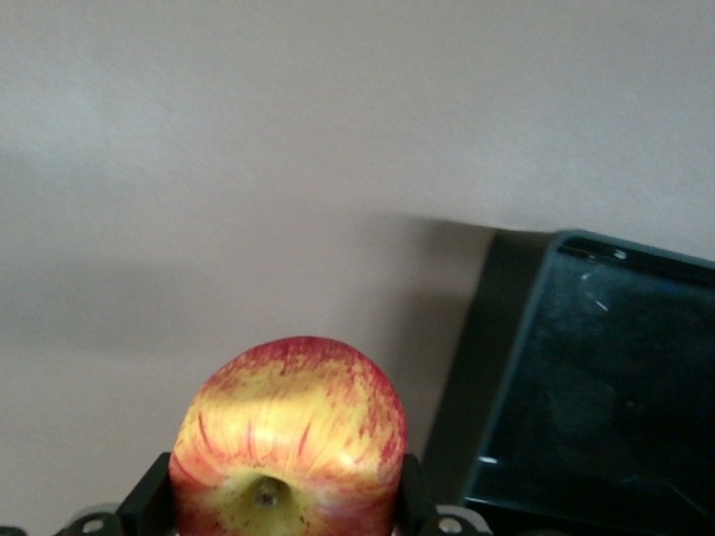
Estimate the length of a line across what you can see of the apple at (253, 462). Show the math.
Real size ≈ 6.1 cm
Endpoints: (174, 449), (397, 488)
Size in pixels = √((397 - 174)² + (488 - 449)²) = 226 px
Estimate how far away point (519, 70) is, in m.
0.322
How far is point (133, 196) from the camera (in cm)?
33.9
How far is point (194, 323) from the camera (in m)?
0.363
